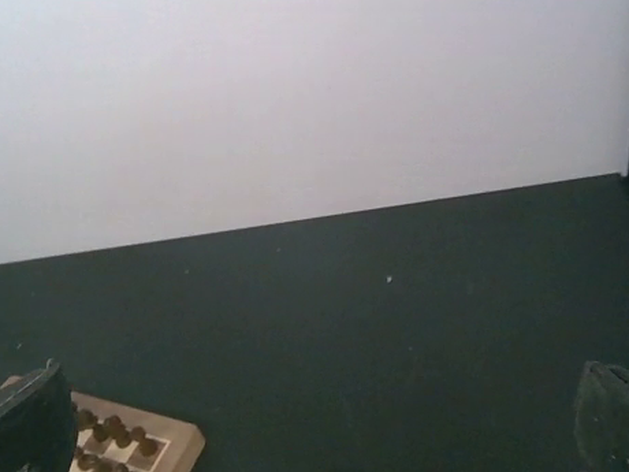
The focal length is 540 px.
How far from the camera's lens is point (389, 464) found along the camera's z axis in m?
0.487

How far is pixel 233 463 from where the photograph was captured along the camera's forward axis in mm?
524

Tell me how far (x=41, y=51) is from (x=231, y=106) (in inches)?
10.38

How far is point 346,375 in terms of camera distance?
573mm

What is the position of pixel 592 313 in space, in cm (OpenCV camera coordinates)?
(28.9, 8.1, 55.9)

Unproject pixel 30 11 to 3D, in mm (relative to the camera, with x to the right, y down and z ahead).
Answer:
(-366, -289, 666)

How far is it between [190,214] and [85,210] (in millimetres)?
178

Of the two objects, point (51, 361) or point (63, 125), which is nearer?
point (51, 361)

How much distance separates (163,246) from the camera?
845 mm

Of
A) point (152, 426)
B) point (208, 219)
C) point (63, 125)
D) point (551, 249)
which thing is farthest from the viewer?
point (208, 219)

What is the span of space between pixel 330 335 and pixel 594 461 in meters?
0.537

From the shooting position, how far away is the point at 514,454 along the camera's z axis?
1.533 ft

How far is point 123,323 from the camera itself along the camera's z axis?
72.3 centimetres

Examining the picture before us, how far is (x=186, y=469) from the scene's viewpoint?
521 millimetres

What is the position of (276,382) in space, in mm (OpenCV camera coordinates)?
(-41, 158, 587)

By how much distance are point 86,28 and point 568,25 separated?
0.602 metres

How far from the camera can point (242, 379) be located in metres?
0.601

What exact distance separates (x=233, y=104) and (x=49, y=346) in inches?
16.21

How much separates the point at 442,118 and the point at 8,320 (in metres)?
0.692

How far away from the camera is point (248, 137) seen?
763mm

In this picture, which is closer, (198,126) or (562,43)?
(562,43)

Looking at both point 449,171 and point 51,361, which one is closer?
point 51,361

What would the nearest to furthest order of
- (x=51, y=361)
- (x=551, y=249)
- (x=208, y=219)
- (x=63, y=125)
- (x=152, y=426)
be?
(x=152, y=426) → (x=551, y=249) → (x=51, y=361) → (x=63, y=125) → (x=208, y=219)
